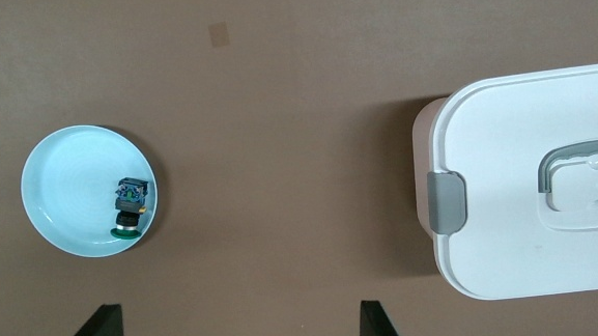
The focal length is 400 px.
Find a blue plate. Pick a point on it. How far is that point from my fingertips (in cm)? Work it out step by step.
Where the fingertips would meet: at (244, 309), depth ≈ 16.4 cm
Blue plate: at (74, 169), depth ≈ 55.6 cm
Forward = object depth - fingertip depth = 55.6 - 16.4 = 39.2 cm
Right of the fingertips ≈ -26.1 cm
Down from the fingertips ≈ -4.6 cm
Total distance = √(forward² + right² + down²) = √(39.2² + (-26.1)² + (-4.6)²) = 47.3 cm
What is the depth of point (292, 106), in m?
0.545
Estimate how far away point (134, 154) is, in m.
0.549
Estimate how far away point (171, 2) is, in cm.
52.2
